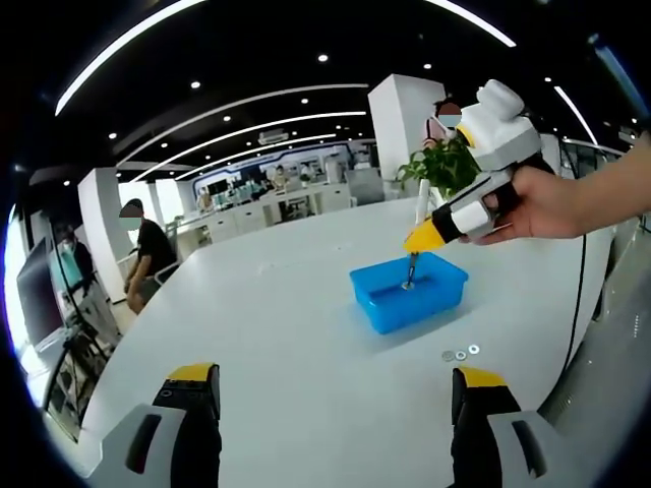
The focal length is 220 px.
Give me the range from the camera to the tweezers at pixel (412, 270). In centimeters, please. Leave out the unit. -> 24.0
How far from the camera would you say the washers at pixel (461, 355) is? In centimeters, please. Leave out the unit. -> 22.8
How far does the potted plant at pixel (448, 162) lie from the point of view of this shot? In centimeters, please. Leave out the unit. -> 56.8
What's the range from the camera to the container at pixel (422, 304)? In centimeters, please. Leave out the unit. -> 29.0
